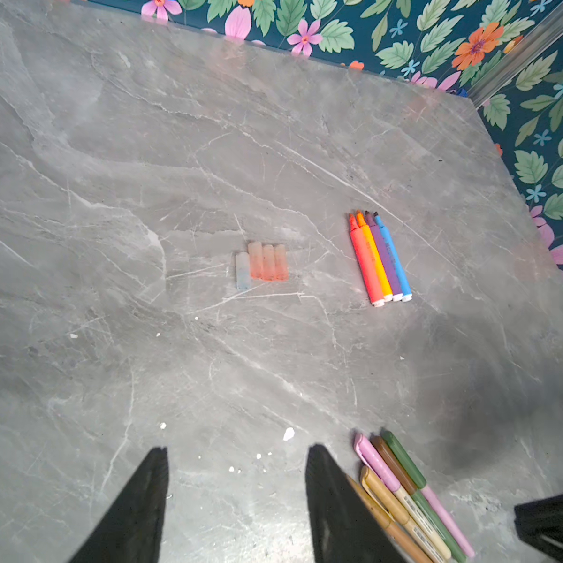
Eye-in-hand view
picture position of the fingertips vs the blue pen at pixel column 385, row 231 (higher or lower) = lower
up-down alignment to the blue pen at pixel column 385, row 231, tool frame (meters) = 0.04 down
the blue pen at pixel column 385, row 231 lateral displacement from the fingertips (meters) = 0.20 to the right
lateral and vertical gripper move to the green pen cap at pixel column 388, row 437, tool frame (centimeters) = 16 to the right / 19 down
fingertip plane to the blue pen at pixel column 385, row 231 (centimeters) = 35
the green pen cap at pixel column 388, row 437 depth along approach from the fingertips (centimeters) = 16
